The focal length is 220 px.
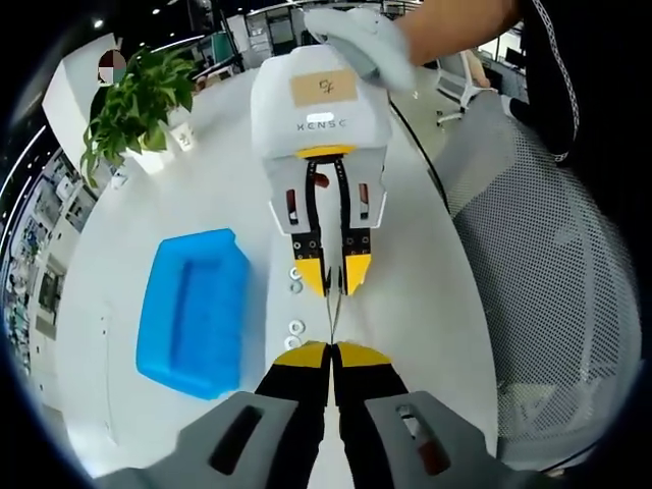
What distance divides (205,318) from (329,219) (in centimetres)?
19.3

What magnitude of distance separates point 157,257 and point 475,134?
43.4 cm

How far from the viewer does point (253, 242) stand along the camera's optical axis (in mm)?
259

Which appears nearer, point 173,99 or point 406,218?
point 406,218

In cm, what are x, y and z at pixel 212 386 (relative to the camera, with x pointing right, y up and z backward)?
(-9.5, -11.4, -12.7)

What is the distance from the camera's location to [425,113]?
5.867ft

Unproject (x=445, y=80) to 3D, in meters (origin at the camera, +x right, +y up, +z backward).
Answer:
(1.027, 1.463, -1.274)

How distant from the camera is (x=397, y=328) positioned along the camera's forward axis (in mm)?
186

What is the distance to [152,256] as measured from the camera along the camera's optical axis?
0.899 ft

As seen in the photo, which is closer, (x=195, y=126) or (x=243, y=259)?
(x=243, y=259)

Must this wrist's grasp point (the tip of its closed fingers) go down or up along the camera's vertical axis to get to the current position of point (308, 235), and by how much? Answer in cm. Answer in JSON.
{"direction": "up", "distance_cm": 6.6}

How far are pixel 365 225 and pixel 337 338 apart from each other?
10.7cm

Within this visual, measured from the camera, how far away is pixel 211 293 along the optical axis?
22.5cm

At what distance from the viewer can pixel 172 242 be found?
0.704 ft

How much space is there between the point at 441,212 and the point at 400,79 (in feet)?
0.702

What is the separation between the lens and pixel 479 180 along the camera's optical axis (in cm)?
24.1

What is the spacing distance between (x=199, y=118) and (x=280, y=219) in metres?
0.794

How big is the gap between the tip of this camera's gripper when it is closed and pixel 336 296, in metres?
0.096

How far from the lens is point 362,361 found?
0.283 feet

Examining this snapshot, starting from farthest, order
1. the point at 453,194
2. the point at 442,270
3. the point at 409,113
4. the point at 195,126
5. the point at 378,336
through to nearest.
1. the point at 409,113
2. the point at 195,126
3. the point at 453,194
4. the point at 442,270
5. the point at 378,336

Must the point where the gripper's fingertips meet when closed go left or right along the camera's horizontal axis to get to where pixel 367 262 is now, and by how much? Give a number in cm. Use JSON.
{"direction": "right", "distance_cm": 2.7}

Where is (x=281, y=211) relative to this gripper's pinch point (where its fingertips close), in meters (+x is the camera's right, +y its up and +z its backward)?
(-0.040, 0.085, -0.043)

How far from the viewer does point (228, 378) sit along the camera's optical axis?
0.510 ft

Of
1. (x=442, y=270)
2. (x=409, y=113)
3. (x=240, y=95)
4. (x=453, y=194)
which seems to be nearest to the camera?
(x=442, y=270)

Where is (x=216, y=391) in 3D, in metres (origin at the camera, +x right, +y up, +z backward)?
(-0.094, -0.121, -0.130)

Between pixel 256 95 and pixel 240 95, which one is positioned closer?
pixel 256 95

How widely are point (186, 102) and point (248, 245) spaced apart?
1.521ft
